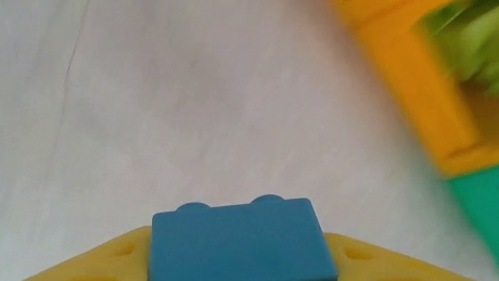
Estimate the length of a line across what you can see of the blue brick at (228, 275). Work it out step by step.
Actual size ≈ 2.9 cm
Endpoints: (149, 275), (336, 275)
Size in the image = 336 − 149 = 187 px
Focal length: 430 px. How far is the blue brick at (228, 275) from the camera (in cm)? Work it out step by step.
Depth = focal length × actual size / size in the image = 430 × 2.9 / 187 = 6.7 cm
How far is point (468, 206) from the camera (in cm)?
27.4
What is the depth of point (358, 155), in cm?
26.8
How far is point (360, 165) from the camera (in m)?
0.269
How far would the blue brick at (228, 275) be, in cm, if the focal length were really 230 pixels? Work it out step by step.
Depth = focal length × actual size / size in the image = 230 × 2.9 / 187 = 3.6 cm
